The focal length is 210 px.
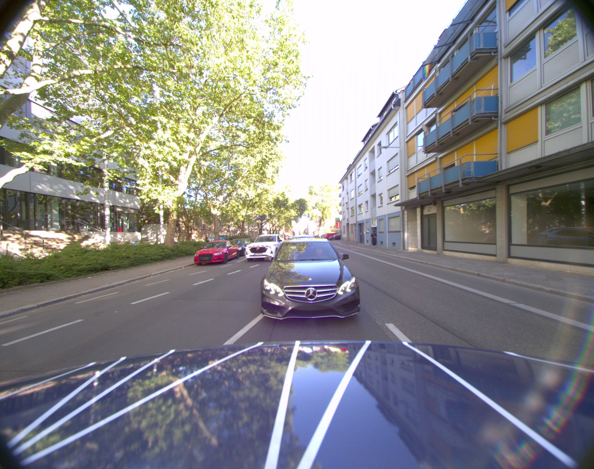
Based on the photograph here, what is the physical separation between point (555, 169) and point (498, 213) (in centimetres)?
251

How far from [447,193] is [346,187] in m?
30.4

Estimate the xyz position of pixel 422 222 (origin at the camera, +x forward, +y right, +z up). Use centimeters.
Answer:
(1492, 891, 105)

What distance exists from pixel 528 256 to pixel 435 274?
132 inches

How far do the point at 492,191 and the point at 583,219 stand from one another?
9.13m

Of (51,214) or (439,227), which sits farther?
(51,214)

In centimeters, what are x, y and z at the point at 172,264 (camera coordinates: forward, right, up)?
(1288, -776, -172)

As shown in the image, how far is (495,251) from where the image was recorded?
9.47m

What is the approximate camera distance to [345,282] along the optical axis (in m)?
3.71

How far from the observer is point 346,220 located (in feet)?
133

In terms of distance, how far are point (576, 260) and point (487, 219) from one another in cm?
685

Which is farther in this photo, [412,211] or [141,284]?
[412,211]

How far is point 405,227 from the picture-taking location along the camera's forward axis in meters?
17.2

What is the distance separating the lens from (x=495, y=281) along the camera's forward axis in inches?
273

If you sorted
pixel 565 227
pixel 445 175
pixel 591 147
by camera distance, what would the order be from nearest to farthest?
pixel 591 147
pixel 445 175
pixel 565 227

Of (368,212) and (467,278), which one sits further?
(368,212)

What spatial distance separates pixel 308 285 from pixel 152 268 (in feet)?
37.3

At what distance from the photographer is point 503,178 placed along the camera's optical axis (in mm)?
8022

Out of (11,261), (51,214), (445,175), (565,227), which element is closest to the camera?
(11,261)

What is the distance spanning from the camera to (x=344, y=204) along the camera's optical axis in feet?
138

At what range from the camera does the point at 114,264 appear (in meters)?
10.2

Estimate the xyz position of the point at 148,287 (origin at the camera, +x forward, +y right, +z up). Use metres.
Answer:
(7.73, -5.56, -1.86)

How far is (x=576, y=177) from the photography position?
6.62m
